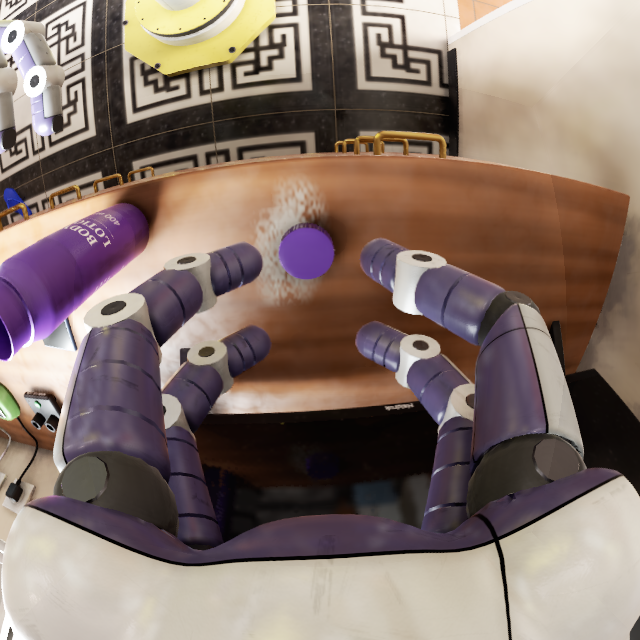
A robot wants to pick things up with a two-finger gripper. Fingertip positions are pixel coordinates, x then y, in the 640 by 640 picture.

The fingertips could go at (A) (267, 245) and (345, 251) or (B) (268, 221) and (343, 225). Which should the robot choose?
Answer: A

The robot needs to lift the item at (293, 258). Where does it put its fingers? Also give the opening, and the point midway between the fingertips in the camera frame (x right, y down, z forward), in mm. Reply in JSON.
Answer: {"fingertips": [[269, 249], [343, 248]], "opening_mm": 74, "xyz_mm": [-14, -72, 310]}

